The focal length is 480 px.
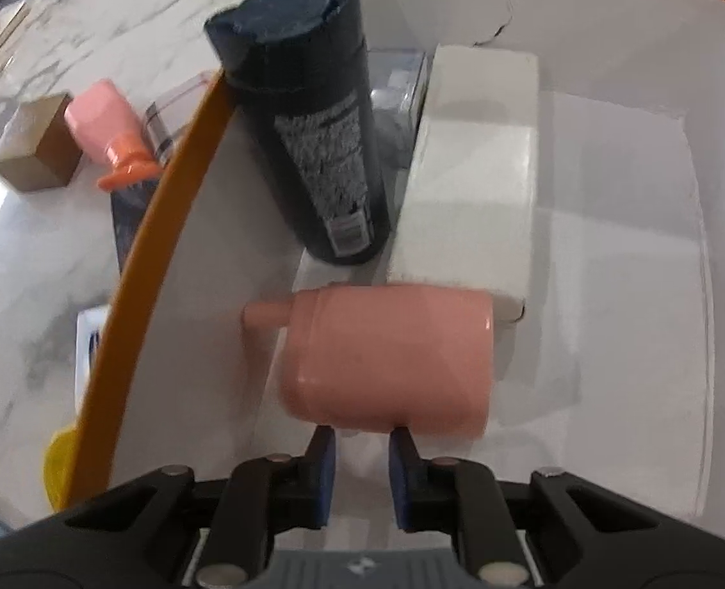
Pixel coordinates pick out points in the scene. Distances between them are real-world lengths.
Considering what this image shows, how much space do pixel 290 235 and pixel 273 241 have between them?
20 mm

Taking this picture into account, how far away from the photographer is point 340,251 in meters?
0.211

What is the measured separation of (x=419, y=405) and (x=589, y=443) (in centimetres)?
9.0

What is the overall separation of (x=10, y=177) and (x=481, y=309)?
13.10 inches

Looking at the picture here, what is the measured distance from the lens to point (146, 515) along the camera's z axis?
6.7cm

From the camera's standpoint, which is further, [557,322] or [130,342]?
[557,322]

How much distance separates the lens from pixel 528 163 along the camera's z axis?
207 millimetres

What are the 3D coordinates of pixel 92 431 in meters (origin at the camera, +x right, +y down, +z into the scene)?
(-0.063, 0.031, 0.096)

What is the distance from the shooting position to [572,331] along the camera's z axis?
205 millimetres

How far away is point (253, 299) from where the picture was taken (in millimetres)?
178

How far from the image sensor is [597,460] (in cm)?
18.0

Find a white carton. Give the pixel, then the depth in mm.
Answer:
(475, 168), 208 mm

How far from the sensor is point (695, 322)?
19.6cm

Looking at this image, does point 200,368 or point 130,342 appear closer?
point 130,342

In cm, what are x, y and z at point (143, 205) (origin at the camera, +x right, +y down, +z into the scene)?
(-10.9, -4.5, 22.0)

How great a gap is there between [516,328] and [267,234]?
116mm

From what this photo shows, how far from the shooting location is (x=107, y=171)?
28.7 centimetres

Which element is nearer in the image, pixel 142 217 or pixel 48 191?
pixel 142 217
